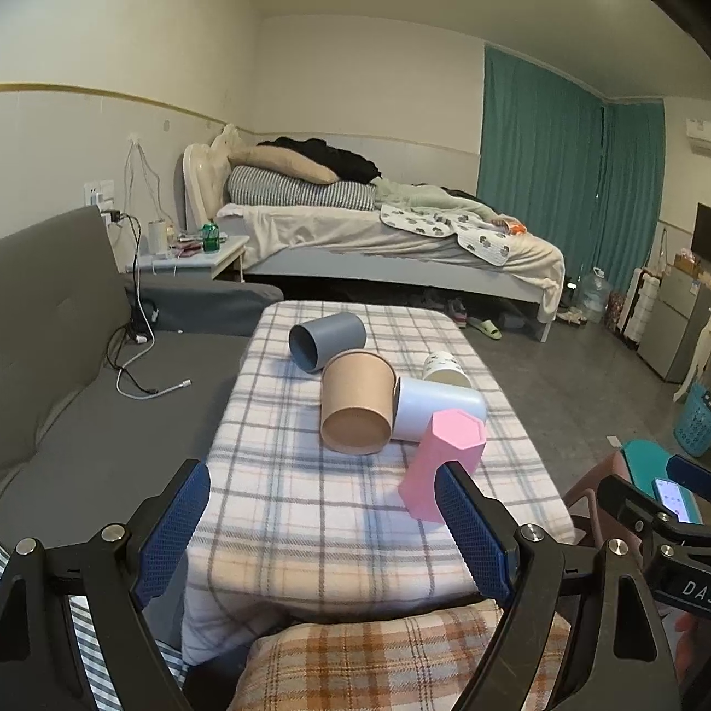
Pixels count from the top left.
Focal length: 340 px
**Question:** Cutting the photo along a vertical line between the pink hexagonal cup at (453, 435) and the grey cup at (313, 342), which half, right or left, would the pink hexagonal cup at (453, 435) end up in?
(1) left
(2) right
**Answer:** (2) right

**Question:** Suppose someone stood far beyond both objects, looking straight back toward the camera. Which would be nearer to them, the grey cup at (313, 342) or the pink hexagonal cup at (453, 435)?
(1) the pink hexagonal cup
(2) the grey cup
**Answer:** (2) the grey cup

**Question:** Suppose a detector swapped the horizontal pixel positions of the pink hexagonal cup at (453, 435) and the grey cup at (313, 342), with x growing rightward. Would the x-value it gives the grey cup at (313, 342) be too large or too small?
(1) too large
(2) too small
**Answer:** (1) too large

